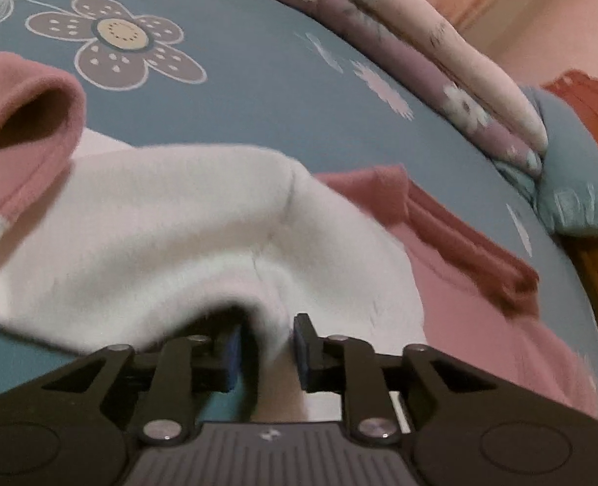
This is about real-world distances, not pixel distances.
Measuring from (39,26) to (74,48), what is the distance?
0.155ft

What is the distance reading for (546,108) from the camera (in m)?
0.975

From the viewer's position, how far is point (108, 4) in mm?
280

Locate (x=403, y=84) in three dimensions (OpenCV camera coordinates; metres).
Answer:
(0.248, -0.363, 0.768)

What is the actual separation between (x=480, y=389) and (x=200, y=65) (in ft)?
1.083

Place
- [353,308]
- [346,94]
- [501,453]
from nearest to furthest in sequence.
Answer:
[501,453] < [353,308] < [346,94]

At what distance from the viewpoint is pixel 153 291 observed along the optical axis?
0.134 meters

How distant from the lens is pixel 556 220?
0.873m

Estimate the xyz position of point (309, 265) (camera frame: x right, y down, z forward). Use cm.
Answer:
(0.5, 1.1, 18.4)

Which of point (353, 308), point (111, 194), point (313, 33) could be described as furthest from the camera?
point (313, 33)

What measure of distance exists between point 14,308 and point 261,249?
0.365ft

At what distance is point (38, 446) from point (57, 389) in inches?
0.93

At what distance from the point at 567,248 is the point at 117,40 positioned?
1288 mm

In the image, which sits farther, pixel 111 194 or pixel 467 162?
pixel 467 162

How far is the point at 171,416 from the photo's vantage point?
63 mm

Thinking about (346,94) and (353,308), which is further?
(346,94)

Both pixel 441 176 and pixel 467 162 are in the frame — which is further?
pixel 467 162

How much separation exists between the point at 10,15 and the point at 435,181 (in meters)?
0.528

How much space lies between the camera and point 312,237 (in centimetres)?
18.5

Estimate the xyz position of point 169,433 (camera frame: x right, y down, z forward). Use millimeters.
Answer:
(-23, 35, 58)

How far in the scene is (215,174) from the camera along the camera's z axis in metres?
0.158

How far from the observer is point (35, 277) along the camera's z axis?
11.4 centimetres

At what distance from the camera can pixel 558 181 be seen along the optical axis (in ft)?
2.886
